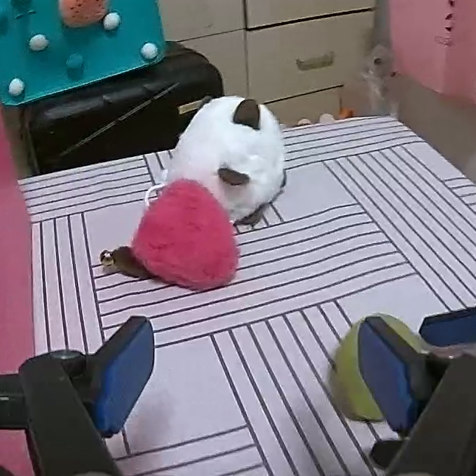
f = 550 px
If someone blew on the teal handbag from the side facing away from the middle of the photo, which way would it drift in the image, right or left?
Right
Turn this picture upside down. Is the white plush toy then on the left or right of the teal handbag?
Left
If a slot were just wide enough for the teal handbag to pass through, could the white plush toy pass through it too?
Yes
